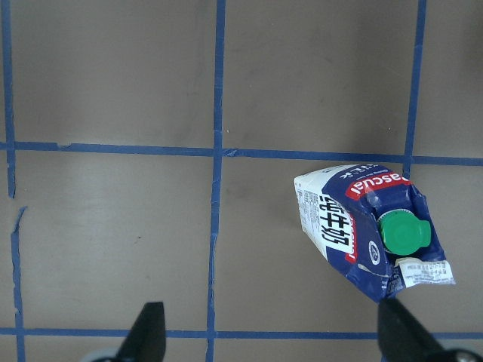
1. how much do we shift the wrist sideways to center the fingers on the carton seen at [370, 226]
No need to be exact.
8 cm to the right
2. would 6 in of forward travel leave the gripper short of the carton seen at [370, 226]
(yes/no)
No
